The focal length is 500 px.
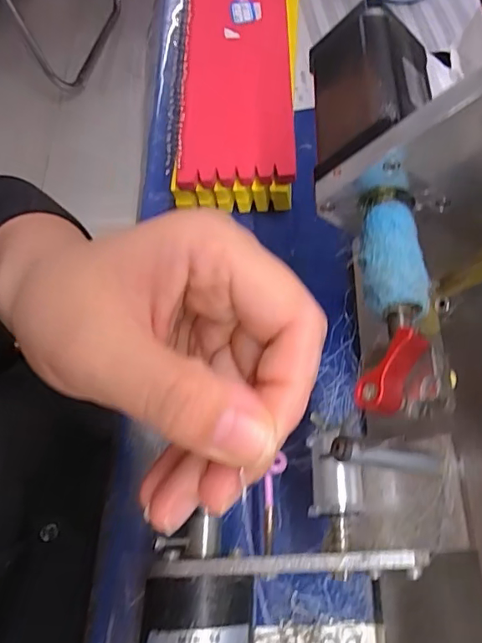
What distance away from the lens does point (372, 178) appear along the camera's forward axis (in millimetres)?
167

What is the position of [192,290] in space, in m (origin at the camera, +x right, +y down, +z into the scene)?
(-0.013, -0.010, 0.156)

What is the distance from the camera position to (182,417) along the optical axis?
132mm

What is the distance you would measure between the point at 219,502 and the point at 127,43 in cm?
167.5

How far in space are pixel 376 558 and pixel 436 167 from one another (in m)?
0.149

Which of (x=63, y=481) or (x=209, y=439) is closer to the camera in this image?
(x=209, y=439)

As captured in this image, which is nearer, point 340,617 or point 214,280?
point 214,280

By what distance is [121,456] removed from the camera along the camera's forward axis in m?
0.299

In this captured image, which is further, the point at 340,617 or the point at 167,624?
the point at 340,617

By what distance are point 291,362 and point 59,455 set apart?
31.5 cm

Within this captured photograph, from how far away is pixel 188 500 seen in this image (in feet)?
0.509

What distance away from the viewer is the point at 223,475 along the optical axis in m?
0.147

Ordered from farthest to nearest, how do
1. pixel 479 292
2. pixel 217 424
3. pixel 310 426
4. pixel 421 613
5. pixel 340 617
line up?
pixel 310 426, pixel 340 617, pixel 421 613, pixel 479 292, pixel 217 424

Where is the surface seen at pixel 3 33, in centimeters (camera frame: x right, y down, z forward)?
(-57.8, -73.4, 130.8)

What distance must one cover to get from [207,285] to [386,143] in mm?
76

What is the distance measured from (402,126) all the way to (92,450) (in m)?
0.348

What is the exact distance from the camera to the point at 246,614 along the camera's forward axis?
0.691ft

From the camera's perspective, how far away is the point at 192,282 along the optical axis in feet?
0.499

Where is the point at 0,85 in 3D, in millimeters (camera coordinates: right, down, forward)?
(-639, -656, 1438)

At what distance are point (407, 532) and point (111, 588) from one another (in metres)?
0.161

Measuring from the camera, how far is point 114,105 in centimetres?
166.4

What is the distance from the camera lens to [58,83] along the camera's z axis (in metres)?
1.329

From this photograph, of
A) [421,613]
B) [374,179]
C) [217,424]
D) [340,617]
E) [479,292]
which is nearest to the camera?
[217,424]
